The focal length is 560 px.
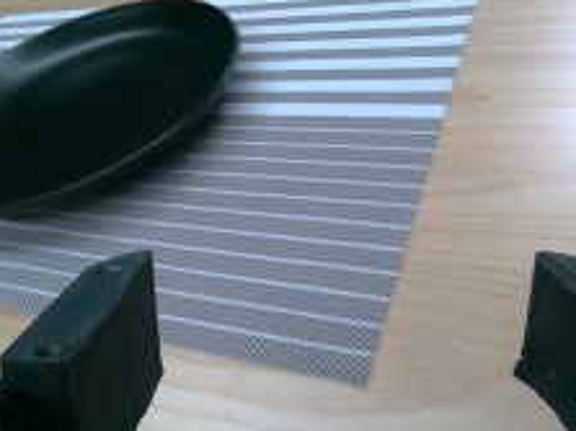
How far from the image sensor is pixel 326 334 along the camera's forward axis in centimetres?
21.4

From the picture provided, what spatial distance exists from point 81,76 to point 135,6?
6.5cm

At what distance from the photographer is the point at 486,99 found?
28.7 cm

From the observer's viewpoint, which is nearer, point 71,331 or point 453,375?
point 71,331

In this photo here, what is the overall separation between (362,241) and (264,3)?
257mm

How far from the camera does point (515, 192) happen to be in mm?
239

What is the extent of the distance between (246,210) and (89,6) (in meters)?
0.346

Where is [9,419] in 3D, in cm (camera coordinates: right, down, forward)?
(-3.3, 2.4, 6.6)

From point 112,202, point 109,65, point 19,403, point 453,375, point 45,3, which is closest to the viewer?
point 19,403

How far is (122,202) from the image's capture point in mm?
305

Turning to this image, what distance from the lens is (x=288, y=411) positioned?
19.6 centimetres

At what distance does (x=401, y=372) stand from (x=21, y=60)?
362 millimetres

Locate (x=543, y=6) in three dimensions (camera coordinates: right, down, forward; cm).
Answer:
(15.0, -12.2, 33.4)

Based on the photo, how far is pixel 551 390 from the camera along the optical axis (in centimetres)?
8.8

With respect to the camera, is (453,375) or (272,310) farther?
(272,310)

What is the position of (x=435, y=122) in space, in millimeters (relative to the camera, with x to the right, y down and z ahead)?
(74, -46, 285)

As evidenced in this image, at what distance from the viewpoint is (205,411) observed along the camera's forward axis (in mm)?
204

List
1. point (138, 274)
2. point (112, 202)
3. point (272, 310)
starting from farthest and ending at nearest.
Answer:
1. point (112, 202)
2. point (272, 310)
3. point (138, 274)

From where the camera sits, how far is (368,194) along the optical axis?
0.261 meters

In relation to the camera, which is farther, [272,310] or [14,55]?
[14,55]

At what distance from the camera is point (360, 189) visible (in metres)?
0.264

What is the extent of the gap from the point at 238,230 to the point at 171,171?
70 millimetres

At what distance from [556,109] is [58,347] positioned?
0.263 metres
